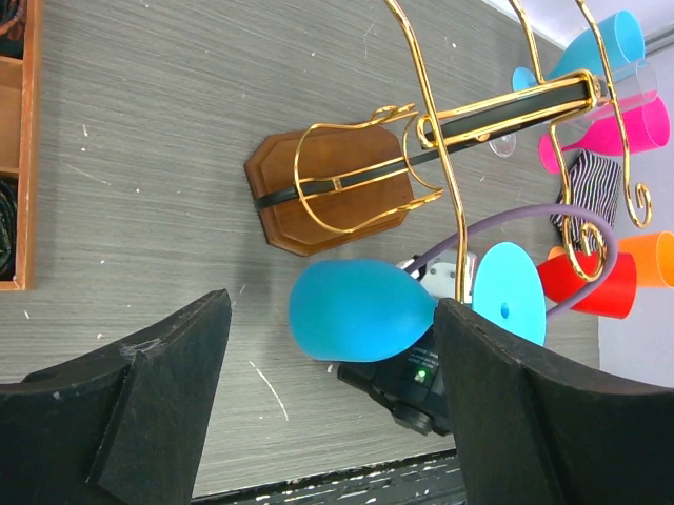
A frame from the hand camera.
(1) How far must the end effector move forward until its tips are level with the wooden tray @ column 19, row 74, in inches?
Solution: 9.0 in along the approach axis.
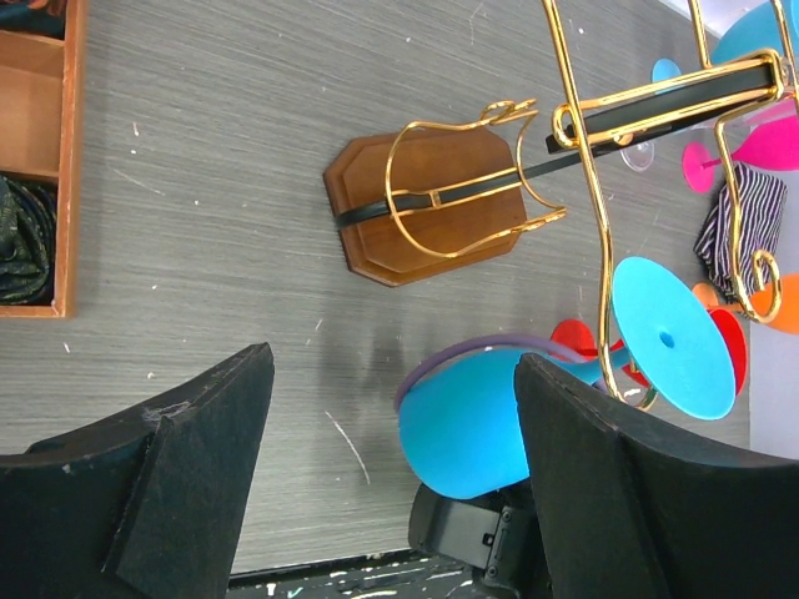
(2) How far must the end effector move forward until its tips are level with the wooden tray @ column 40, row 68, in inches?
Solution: 9.6 in along the approach axis.
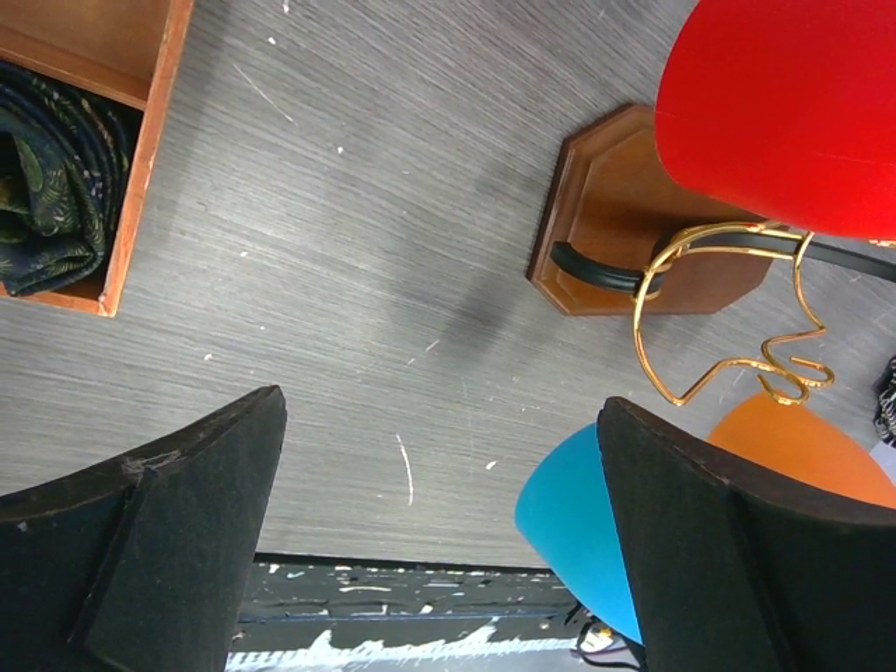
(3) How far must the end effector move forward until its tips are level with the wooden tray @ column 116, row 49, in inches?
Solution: 5.7 in along the approach axis.
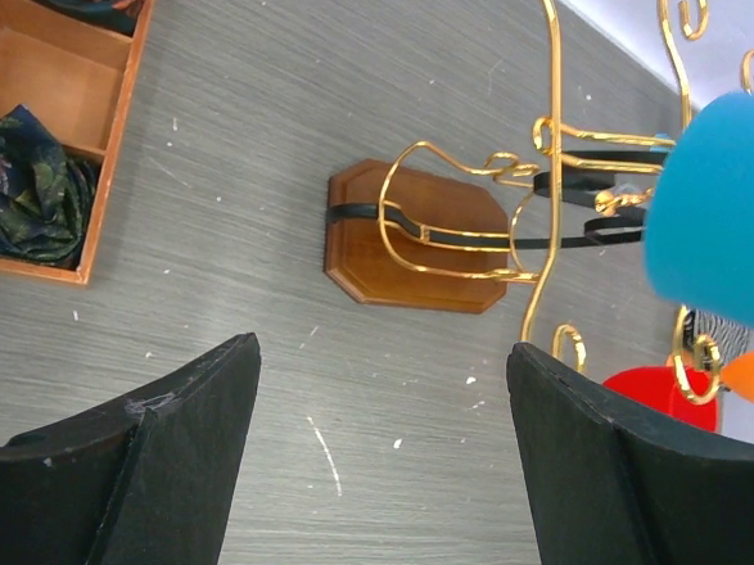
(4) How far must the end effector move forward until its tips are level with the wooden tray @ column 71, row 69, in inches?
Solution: 10.8 in along the approach axis.
